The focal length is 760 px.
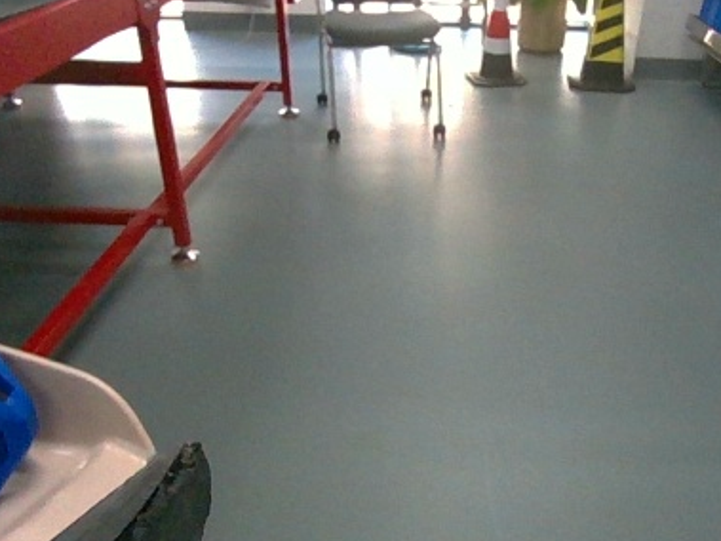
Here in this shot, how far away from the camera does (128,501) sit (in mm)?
86

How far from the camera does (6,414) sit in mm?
272

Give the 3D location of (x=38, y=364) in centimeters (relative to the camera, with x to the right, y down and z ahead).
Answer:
(-12.0, 3.6, 29.8)

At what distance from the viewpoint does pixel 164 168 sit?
2223 millimetres

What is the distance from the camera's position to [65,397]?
0.300 meters

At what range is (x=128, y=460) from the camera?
0.966 ft

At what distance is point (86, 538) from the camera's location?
8.0 centimetres

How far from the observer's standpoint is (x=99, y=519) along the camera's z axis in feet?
0.274

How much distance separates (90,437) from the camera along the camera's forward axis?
0.989ft

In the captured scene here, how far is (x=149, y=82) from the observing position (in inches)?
82.50
